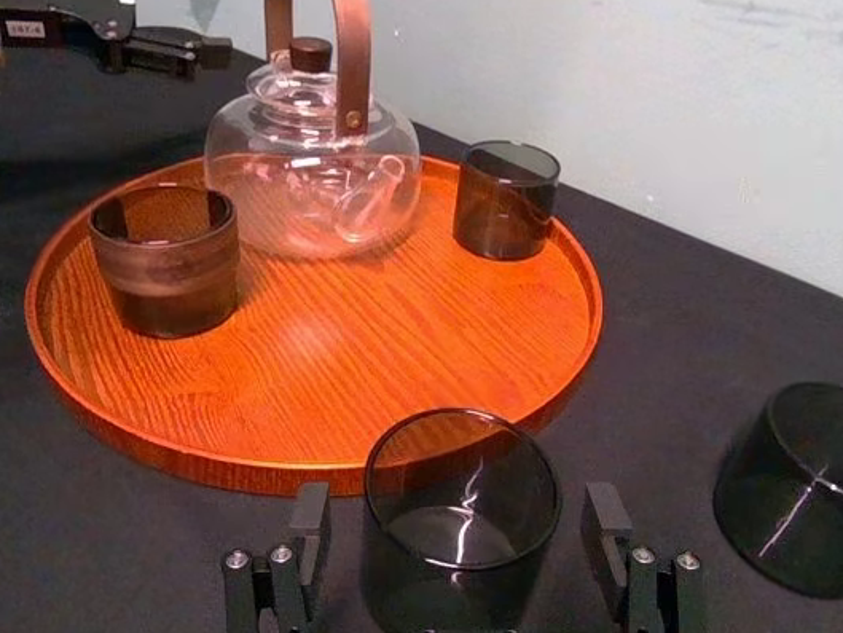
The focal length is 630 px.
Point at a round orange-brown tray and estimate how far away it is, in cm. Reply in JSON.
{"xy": [322, 354], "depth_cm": 33.1}
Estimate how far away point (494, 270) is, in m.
0.411
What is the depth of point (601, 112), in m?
0.506
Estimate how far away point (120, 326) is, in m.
0.332
